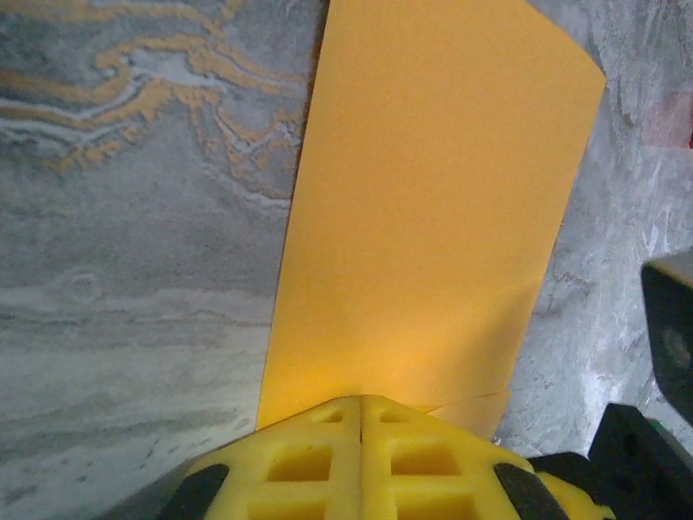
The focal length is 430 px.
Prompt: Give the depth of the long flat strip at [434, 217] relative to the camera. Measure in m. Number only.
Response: 0.096

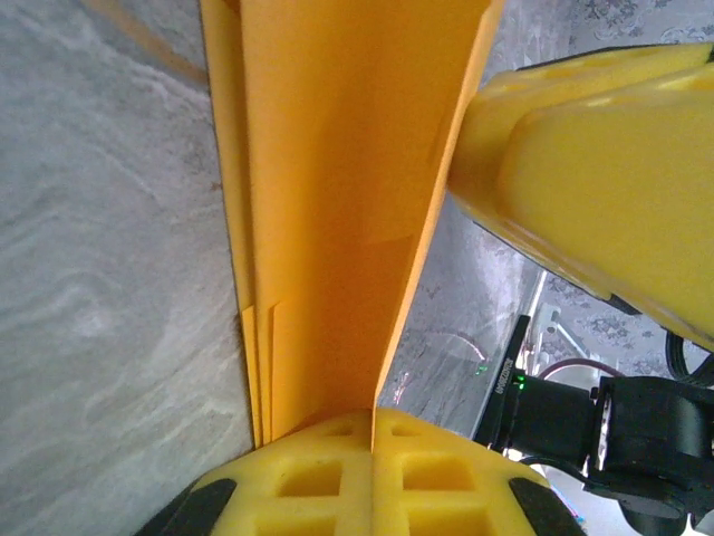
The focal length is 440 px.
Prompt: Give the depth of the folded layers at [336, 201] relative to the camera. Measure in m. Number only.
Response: 0.072

